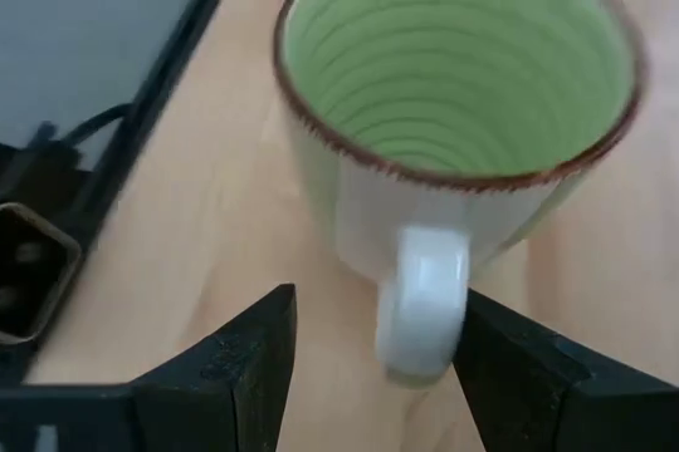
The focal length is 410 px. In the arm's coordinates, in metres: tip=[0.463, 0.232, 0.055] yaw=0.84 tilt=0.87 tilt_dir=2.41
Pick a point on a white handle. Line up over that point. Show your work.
White handle: pixel (421, 301)
Spot straight below the gripper: (362, 349)
Offset right in the image ≈ 0.007 m
Offset up in the image ≈ -0.010 m (measured in the arm's xy plane; from this camera angle, the point appears above the landing spot)
Image right, in the arm's axes = (cos(yaw), sin(yaw)) = (cos(0.84), sin(0.84)) = (0.667, 0.745)
Image up, in the arm's axes = (-sin(yaw), cos(yaw)) = (-0.745, 0.667)
Move = offset right × image right + offset up × image up = 0.007 × (0.667, 0.745) + (-0.010) × (-0.745, 0.667) = (0.012, -0.001) m
New position = tip + move = (0.463, 0.232) + (0.012, -0.001) = (0.475, 0.231) m
Length of the move = √(0.012² + (-0.001)²) = 0.012 m
Lined up to begin with (within 0.02 m)? 0.012 < 0.02, so yes
